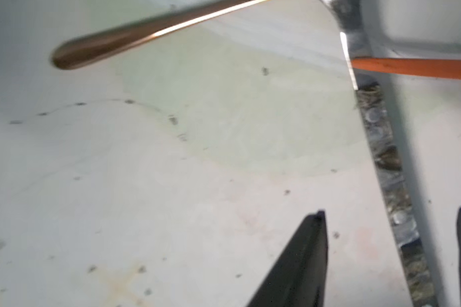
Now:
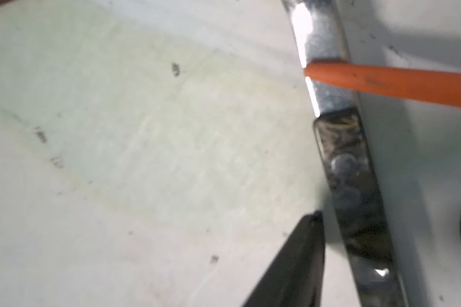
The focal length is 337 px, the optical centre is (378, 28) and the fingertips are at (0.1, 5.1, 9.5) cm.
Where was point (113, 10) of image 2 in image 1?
[227, 38]
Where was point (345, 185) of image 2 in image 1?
[374, 126]
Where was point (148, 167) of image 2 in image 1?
[244, 135]
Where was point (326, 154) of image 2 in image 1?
[363, 109]
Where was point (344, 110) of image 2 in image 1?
[372, 83]
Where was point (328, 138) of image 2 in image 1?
[364, 99]
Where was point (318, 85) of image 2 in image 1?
[356, 70]
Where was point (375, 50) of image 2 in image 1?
[385, 52]
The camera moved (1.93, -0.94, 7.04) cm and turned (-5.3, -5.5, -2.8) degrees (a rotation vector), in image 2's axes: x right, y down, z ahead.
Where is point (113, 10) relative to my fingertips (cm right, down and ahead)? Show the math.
In image 1: (227, 38)
Lens distortion: small
Without the rotation = (227, 38) rotated by (5.3, 5.5, 2.8) degrees = (264, 1)
Shift in x = 264 - 113 = 151 px
Pixels from centre = 264 - 378 = -114 px
Depth = (focal length · move right - pixels from centre · move ahead) / shift = (337 · 1.93 - (-114) · 7.04) / 151 = (650.41 - (-802.56)) / 151 = 1452.97 / 151 = 9.6 cm
Right of the camera = (x - centre x) · depth / focal length = (113 - 378) · 9.6 / 337 = -7.5 cm
Down from the camera = (y - centre y) · depth / focal length = (10 - 28) · 9.6 / 337 = -0.5 cm
From the fingertips = (right, down, depth) - fingertips = (-7.5, -0.5, 9.6) - (0.1, 5.1, 9.5) = (-7.6, -5.6, 0.1) cm
Between the fingers? no
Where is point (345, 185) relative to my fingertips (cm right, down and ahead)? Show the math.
In image 1: (374, 126)
Lens distortion: small
Without the rotation = (374, 126) rotated by (5.3, 5.5, 2.8) degrees = (402, 94)
Shift in y = 94 - 185 = -91 px
Pixels from centre = 94 - 28 = 66 px
Depth = (focal length · move down - pixels from centre · move ahead) / shift = (337 · (-0.94) - 66 · 7.04) / (-91) = (-316.78 - 464.64) / (-91) = -781.42 / (-91) = 8.6 cm
Right of the camera ≈ -0.8 cm
Down from the camera ≈ 3.7 cm
From the fingertips = (right, down, depth) - fingertips = (-0.8, 3.7, 8.6) - (0.1, 5.1, 9.5) = (-0.9, -1.4, -0.9) cm
Between the fingers? maybe
